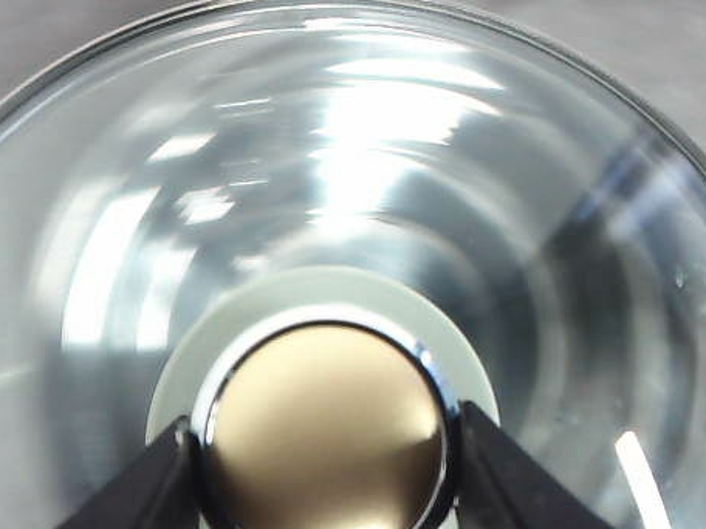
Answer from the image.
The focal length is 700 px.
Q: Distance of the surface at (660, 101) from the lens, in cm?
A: 42.1 centimeters
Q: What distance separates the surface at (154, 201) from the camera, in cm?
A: 21.4 centimeters
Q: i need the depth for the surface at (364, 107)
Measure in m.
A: 0.211 meters
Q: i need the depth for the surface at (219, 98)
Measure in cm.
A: 20.0 centimeters
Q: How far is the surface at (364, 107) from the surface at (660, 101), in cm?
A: 28.0 centimeters
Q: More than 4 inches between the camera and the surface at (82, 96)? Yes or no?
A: Yes
